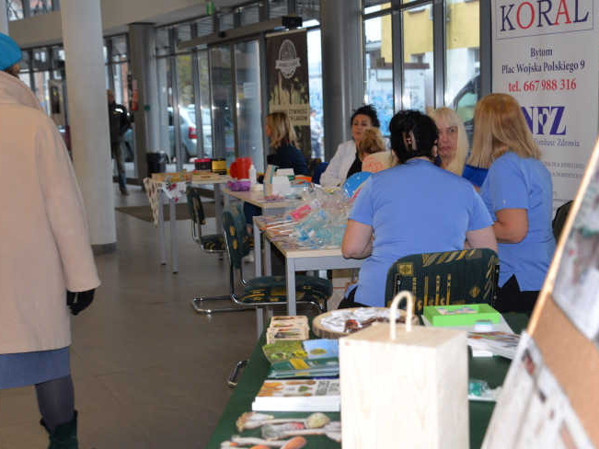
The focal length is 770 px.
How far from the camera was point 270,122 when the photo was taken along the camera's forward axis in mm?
7069

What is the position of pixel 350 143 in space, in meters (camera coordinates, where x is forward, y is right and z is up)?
(6.28, 0.42, 0.66)

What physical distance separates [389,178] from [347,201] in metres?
1.57

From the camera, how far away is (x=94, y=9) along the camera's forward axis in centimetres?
806

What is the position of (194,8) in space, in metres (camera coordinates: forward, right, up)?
(13.12, -1.76, 3.63)

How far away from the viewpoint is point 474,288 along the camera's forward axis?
2764mm

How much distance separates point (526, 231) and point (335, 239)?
3.41 feet

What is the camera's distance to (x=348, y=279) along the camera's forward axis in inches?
184

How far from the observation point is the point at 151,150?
15.6m

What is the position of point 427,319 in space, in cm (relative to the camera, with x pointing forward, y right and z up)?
(200, 34, -25)

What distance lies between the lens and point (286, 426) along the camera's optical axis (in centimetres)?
144

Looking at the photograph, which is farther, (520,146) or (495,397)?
(520,146)

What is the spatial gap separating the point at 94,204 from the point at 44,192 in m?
5.68

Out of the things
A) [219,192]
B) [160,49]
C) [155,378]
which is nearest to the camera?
[155,378]

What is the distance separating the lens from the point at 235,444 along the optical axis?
1.39 m

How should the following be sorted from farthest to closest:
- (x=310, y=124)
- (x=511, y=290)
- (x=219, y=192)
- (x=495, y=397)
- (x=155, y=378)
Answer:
(x=310, y=124) > (x=219, y=192) > (x=155, y=378) > (x=511, y=290) > (x=495, y=397)

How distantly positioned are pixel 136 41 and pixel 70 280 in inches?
524

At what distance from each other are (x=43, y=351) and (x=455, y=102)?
574 cm

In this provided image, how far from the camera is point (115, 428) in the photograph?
11.6ft

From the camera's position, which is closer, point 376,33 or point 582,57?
point 582,57

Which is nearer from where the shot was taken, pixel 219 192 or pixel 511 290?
pixel 511 290

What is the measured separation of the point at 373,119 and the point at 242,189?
56.1 inches

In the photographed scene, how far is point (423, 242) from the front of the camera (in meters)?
2.92
